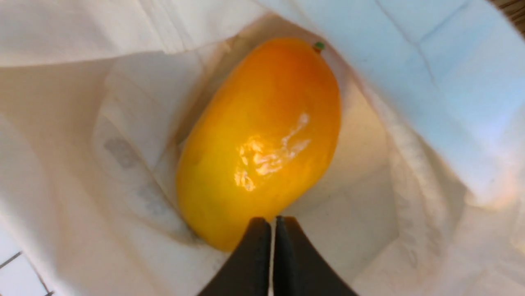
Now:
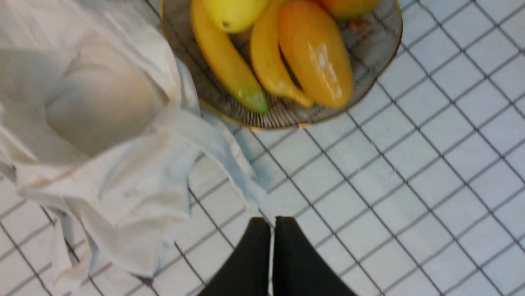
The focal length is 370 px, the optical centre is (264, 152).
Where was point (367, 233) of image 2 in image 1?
out of view
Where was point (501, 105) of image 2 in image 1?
out of view
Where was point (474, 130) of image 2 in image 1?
out of view
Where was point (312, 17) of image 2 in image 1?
out of view
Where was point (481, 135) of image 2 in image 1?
out of view
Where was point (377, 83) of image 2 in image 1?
out of view
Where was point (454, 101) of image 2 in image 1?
out of view
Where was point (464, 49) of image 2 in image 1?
out of view
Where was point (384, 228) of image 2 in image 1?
out of view
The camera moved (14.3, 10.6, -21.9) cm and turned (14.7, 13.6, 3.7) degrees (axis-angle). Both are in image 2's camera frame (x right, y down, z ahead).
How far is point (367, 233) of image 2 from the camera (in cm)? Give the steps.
In image 1: out of view, so can't triangulate
Depth ≈ 38.7 cm
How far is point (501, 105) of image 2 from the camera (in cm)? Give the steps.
In image 1: out of view, so can't triangulate
Depth ≈ 39.4 cm
